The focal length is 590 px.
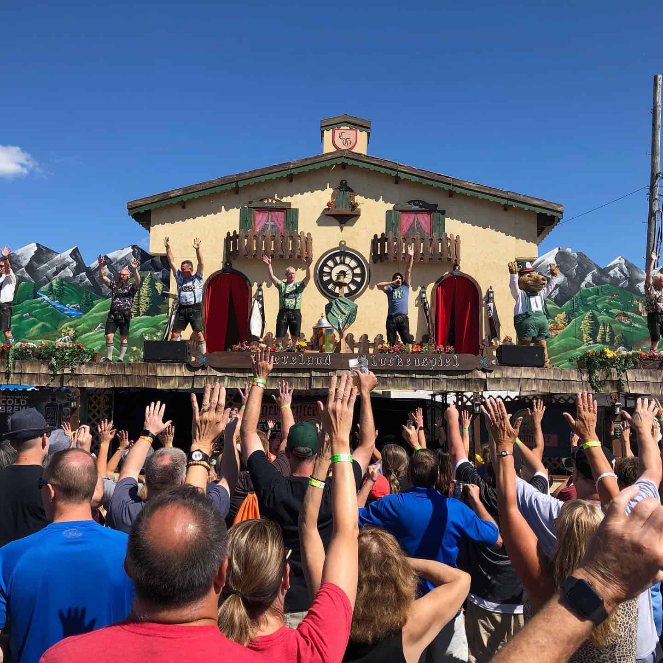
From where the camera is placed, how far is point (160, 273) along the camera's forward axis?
21422 mm

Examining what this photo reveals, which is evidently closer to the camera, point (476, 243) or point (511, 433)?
point (511, 433)

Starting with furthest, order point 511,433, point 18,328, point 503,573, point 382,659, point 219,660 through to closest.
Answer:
1. point 18,328
2. point 503,573
3. point 511,433
4. point 382,659
5. point 219,660

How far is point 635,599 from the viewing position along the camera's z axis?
234cm

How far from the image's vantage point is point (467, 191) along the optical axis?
1692cm

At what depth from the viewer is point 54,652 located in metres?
1.54

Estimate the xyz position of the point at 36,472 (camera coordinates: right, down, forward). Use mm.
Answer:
(-1932, 923, 3846)

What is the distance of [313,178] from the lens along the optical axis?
684 inches

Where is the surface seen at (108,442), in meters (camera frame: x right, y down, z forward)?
(-1.89, 0.94, 5.00)

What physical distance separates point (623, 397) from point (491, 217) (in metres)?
6.53

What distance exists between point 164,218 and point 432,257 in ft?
25.7

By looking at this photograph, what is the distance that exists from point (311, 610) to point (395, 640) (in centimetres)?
56

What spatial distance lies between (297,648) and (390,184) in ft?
54.1

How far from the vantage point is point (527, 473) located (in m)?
4.88

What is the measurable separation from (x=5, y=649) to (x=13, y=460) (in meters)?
2.49

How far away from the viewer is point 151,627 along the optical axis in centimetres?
157

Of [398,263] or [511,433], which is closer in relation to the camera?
[511,433]

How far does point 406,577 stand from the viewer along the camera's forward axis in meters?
2.41

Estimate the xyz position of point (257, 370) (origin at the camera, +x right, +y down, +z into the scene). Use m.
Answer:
(-0.48, 0.26, 3.85)

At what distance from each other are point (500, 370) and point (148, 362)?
748 centimetres

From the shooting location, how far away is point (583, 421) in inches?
137

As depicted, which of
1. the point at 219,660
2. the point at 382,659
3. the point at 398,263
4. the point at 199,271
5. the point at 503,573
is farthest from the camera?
the point at 398,263

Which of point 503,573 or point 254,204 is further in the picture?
point 254,204
